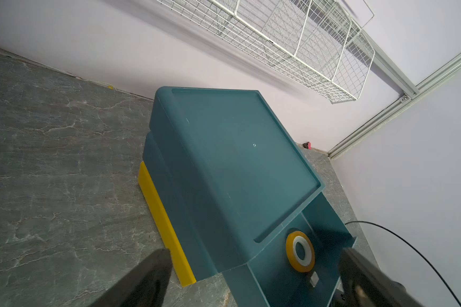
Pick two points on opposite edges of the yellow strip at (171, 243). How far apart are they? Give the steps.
Physical size ≈ 19.7 cm
Edge pixels: (139, 168), (189, 284)
Apparent size = √((189 − 139)² + (284 − 168)²) = 126 px
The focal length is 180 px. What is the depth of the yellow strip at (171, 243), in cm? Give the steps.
Depth = focal length × physical size ÷ apparent size = 180 × 19.7 ÷ 126 = 28.1 cm
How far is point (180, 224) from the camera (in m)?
0.247
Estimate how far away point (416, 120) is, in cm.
68.8
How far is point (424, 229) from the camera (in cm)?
60.2
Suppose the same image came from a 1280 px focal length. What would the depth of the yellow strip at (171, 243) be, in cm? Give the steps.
Depth = focal length × physical size ÷ apparent size = 1280 × 19.7 ÷ 126 = 200.1 cm
